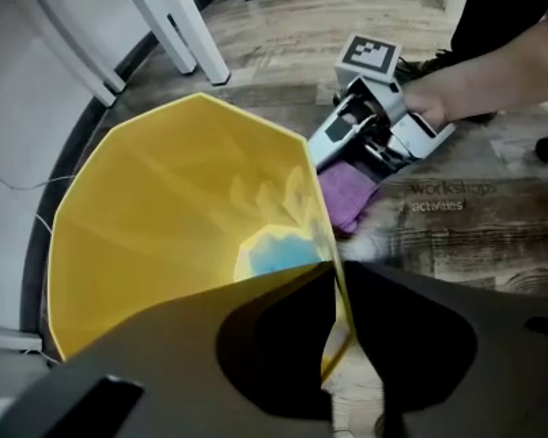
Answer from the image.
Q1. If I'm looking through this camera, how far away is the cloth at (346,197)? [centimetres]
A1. Approximately 20.4 cm.

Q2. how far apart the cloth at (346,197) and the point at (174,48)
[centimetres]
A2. Best guess: 80.7 cm.

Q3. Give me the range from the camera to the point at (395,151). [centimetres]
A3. The depth is 17.7 cm.

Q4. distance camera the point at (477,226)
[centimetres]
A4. The point at (477,226) sits about 26.3 cm away.

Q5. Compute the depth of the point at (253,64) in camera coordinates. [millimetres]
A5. 580 mm, roughly.

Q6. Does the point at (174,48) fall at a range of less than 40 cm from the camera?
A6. No

